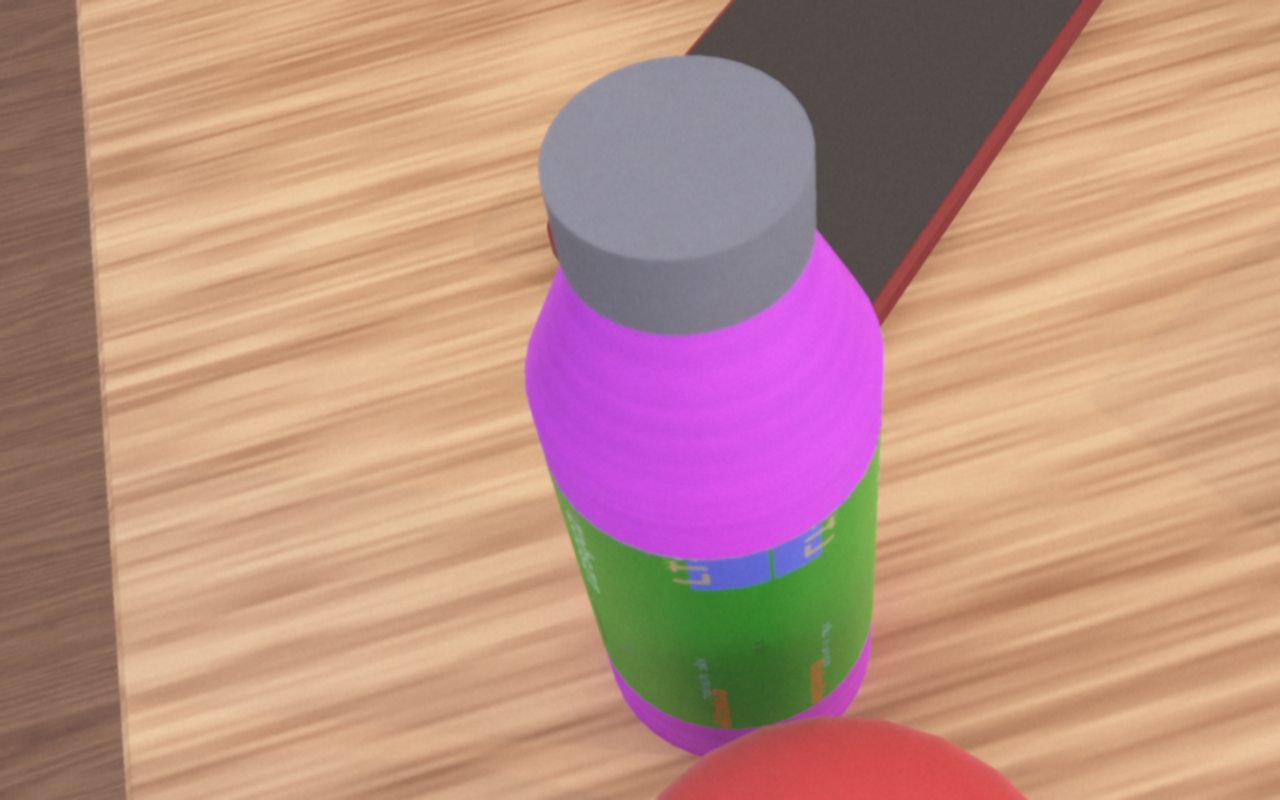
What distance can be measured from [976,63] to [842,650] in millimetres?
153

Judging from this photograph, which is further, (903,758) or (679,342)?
(903,758)

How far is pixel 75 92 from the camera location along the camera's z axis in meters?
1.324

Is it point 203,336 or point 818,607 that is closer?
point 818,607

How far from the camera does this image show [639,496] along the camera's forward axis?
0.175m

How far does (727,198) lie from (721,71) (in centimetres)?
1.9

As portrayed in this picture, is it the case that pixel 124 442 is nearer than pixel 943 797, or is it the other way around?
pixel 943 797

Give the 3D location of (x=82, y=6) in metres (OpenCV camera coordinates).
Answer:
(-0.145, -0.103, 0.377)

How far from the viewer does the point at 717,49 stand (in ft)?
1.082

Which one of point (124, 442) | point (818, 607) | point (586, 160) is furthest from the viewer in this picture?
point (124, 442)

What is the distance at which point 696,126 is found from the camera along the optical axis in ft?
0.518

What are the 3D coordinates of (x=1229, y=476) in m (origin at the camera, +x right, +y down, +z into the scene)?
(0.108, 0.014, 0.264)

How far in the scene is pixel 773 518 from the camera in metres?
0.178

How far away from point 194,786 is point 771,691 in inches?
4.16

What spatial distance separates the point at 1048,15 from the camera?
1.063 ft

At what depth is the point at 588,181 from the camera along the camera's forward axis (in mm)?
155

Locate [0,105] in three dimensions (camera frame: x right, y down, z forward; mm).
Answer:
(-586, -270, 1326)

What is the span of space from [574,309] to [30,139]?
1.269 m

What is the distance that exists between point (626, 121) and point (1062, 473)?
142 millimetres

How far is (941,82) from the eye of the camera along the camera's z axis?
1.037ft

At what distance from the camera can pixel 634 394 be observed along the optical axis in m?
0.167

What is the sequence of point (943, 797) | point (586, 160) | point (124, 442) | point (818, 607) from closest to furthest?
point (586, 160) < point (943, 797) < point (818, 607) < point (124, 442)

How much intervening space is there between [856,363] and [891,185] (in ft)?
0.441
